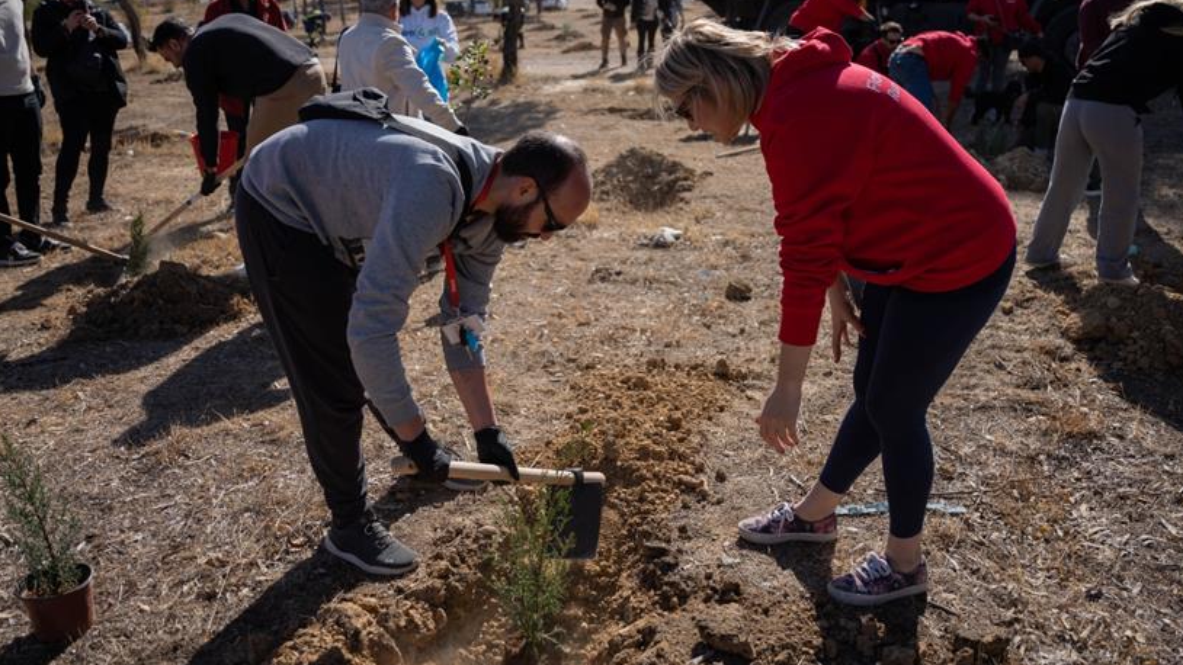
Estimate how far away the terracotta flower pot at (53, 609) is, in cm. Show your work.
Edge pixels: (78, 564), (77, 639)
Actual span ≈ 22.0 cm
Span in pixels = sqrt((78 - 77)^2 + (639 - 564)^2) = 75 px
Focal length ≈ 880 px
Distance from the camera = focal length * actual span / span in pixels = 880 * 22.0 / 75 = 258.1 cm
